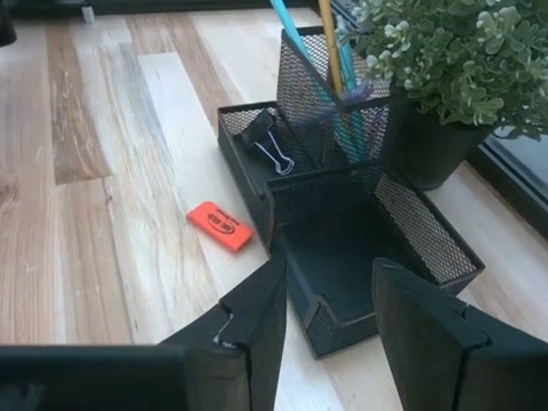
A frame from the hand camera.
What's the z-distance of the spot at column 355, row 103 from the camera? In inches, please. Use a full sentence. The range from the camera to the spot at column 355, row 103 is 9.3 in.
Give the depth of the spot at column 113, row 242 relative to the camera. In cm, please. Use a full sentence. From where the picture was taken, the spot at column 113, row 242 is about 25.9 cm away.
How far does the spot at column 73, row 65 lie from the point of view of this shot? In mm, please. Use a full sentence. Along the camera's viewing axis, the spot at column 73, row 65 is 394 mm out.
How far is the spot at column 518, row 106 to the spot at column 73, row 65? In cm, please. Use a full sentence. Measured in 3D, the distance from the spot at column 518, row 106 to the spot at column 73, row 65 is 40.7 cm.
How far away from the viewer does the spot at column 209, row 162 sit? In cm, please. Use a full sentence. Measured from the camera, the spot at column 209, row 162 is 32.1 cm away.
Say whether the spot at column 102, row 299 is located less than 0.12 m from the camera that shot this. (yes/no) no
